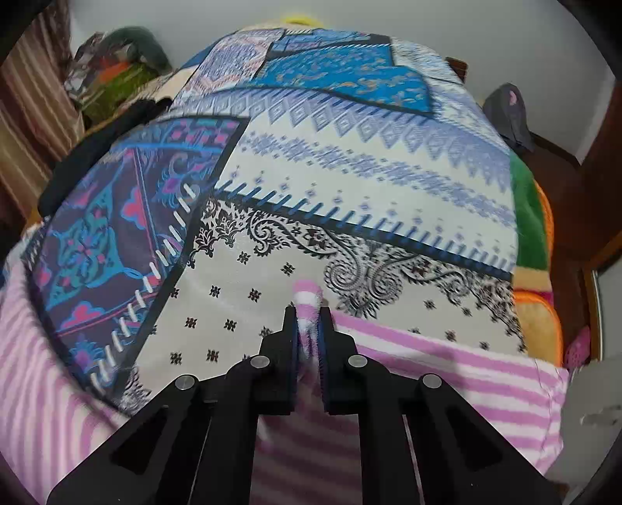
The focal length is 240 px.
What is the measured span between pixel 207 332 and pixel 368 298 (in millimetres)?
91

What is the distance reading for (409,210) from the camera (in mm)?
144

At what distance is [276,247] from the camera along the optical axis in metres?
0.140

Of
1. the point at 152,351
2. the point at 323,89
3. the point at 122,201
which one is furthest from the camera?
the point at 323,89

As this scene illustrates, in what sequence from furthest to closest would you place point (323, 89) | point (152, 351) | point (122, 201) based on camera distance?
point (323, 89) → point (122, 201) → point (152, 351)

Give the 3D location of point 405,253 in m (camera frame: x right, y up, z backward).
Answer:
(0.061, 0.003, -0.137)

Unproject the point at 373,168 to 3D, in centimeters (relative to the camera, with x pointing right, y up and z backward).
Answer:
(4.7, 6.1, -15.1)

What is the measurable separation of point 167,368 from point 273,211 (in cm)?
11.3

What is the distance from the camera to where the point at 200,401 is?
0.209ft

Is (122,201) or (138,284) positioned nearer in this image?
(138,284)

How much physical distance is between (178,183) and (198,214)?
0.107 feet

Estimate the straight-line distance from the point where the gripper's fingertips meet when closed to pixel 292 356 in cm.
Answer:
4.5

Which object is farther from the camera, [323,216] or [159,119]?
[159,119]

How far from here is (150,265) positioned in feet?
0.426

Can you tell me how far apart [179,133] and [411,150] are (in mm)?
186

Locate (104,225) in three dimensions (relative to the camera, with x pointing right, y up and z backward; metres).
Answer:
(-0.158, 0.026, -0.141)

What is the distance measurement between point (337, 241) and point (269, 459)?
0.127 meters

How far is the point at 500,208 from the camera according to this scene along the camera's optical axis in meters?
0.141

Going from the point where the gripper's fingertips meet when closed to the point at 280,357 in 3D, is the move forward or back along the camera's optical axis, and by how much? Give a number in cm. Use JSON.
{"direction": "back", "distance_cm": 4.5}

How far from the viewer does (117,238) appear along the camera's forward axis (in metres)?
0.136

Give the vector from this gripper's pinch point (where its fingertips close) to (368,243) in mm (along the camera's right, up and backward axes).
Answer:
(37, 45, -11)

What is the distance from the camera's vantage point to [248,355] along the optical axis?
115 millimetres

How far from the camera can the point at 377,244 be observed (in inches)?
5.50

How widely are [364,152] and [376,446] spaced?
16.5cm

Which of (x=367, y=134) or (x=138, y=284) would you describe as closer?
(x=138, y=284)

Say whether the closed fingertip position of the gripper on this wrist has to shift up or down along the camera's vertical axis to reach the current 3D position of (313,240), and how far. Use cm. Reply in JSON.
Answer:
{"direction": "up", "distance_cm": 4.7}

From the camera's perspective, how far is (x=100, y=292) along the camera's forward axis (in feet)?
0.392
